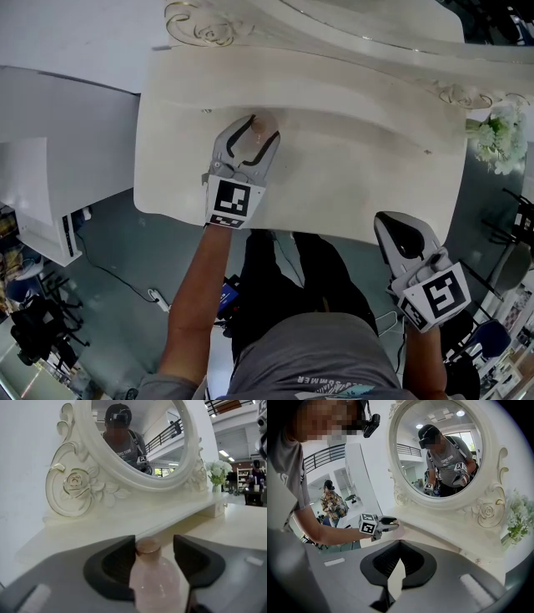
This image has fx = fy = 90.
Estimate the distance between the camera and pixel (x=184, y=508). Answer in a sentence. The depth is 236 millimetres.
Based on this photo, what's the distance between pixel (x=98, y=521) and pixel (x=100, y=453)? Tell me briefly. roughly 171 millimetres
Less than 400 millimetres between the lens and pixel (x=114, y=507)? yes
Give me the depth of pixel (x=99, y=448). Tell me briefly. 191 millimetres from the camera.
Which is closer to the camera if you compare pixel (x=206, y=488) and pixel (x=98, y=521)? Tell me briefly. Pixel (x=98, y=521), it seems.
Between pixel (x=100, y=453) and pixel (x=204, y=428), which is at greater depth? Answer in a sentence. Pixel (x=204, y=428) lies farther out.
